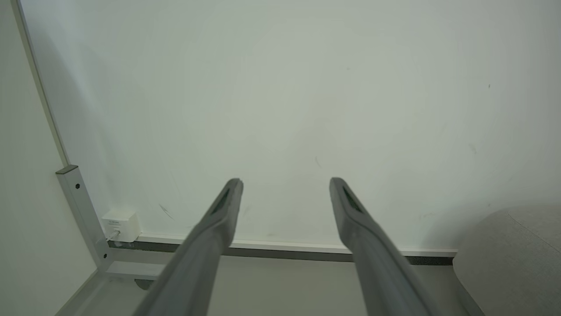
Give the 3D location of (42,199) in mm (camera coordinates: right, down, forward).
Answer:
(-506, 67, 425)

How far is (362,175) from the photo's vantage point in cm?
61.4

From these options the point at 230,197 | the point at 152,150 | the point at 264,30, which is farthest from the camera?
the point at 152,150

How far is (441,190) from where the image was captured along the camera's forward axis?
62.7cm

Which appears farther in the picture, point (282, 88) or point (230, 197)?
point (282, 88)

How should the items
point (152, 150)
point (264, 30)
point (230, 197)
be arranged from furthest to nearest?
point (152, 150), point (264, 30), point (230, 197)

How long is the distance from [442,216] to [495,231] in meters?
0.173

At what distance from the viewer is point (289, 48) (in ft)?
1.609

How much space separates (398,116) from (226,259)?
2.254 ft

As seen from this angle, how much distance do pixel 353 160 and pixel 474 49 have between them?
378 millimetres

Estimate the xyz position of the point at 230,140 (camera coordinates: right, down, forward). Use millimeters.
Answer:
(-137, -74, 582)

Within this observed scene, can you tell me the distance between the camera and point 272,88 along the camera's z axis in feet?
1.728

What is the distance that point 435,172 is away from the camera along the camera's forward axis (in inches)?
23.80

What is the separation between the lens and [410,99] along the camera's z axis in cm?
52.6

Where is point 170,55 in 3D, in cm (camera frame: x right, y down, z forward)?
(-26.3, -26.9, 50.0)

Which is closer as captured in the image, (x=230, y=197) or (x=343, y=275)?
(x=230, y=197)

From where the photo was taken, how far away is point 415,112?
0.539m

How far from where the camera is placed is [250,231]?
70.5 cm

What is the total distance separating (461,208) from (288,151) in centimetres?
57.4

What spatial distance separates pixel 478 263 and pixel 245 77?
747 millimetres

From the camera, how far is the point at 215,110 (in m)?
0.550

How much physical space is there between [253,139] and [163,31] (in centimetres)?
32.6

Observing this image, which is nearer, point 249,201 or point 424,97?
point 424,97
